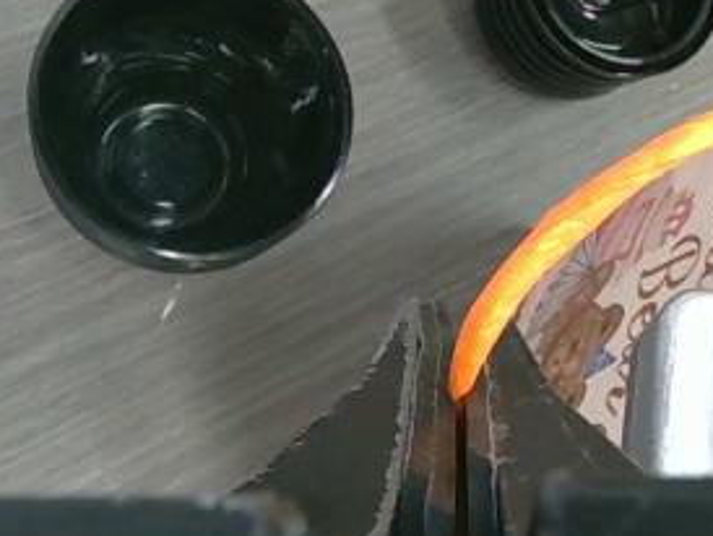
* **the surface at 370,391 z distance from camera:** 10.9 cm.
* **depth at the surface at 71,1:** 28.2 cm.
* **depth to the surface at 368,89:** 43.4 cm.
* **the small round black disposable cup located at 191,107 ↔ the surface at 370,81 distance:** 9.4 cm.
